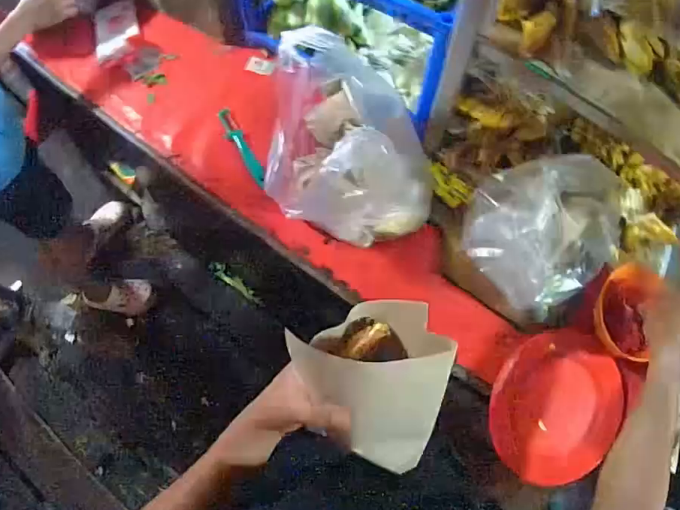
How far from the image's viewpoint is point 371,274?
67.4 cm

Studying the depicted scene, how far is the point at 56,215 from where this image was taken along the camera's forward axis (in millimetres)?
1511

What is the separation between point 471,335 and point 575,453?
0.814 ft

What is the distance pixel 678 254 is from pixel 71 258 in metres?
1.812

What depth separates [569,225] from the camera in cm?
60.3

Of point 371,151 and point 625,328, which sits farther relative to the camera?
point 625,328

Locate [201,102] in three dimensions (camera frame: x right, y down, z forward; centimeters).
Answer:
(-24.5, -27.1, 76.6)

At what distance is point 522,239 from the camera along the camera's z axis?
0.535 meters

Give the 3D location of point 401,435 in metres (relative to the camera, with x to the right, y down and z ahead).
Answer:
(0.055, 0.156, 0.375)

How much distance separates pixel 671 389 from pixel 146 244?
157.0 cm

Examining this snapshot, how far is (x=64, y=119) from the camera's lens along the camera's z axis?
4.907ft

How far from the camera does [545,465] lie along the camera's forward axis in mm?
553

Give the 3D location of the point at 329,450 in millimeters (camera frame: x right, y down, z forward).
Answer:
(-6, 199, 441)

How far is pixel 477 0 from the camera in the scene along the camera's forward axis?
17.42 inches

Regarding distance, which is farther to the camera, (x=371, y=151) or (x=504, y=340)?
(x=504, y=340)

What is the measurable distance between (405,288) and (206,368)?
113.7 centimetres

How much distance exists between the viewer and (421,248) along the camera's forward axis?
2.315 feet

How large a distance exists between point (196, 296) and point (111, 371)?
0.434m

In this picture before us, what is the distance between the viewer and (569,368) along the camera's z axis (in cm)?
61.3

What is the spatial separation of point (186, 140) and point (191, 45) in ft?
0.738
